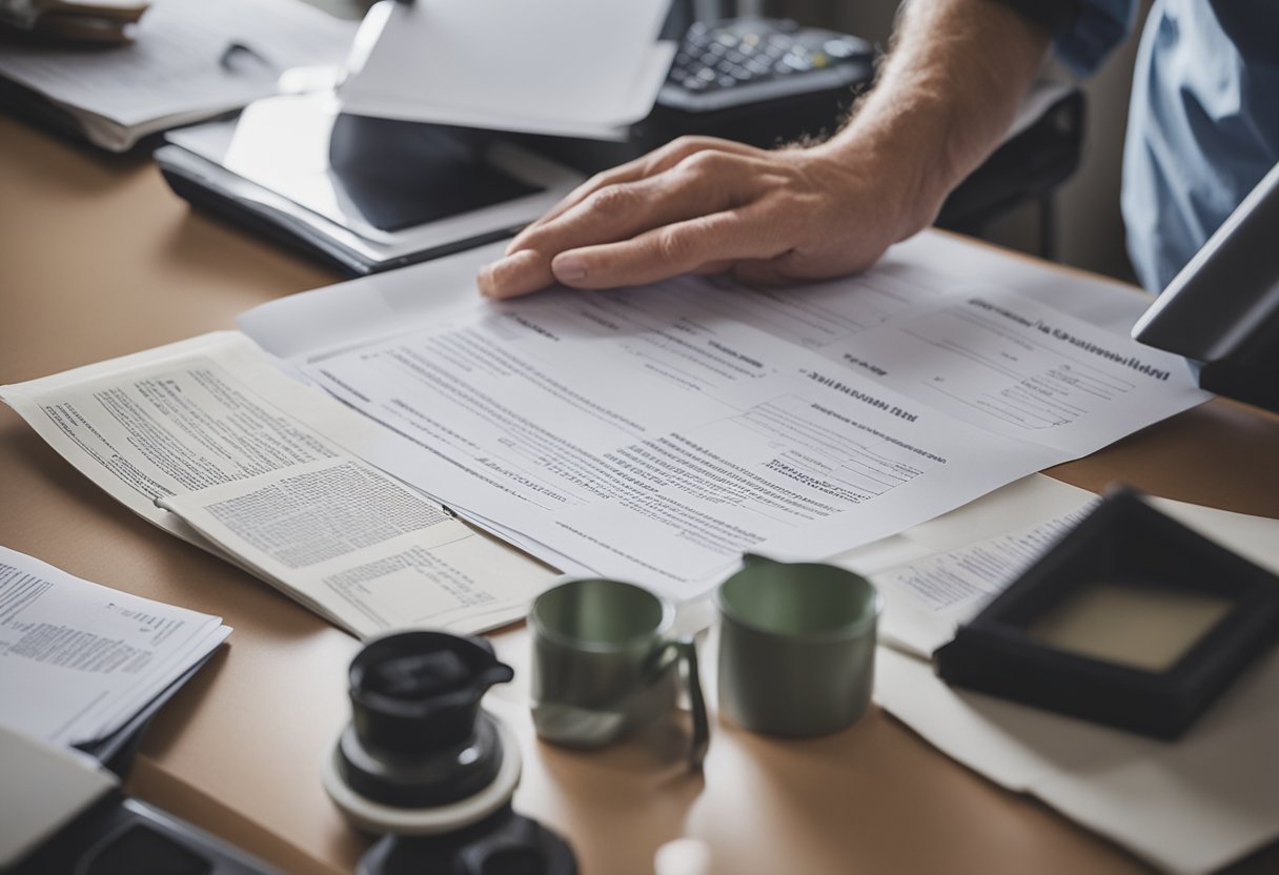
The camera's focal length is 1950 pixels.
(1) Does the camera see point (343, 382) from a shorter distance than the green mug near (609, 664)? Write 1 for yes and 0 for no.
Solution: 0
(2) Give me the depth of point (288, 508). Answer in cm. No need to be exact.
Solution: 87 cm
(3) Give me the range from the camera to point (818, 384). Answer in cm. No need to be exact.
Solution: 98 cm
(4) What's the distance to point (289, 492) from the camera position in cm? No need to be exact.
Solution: 88 cm
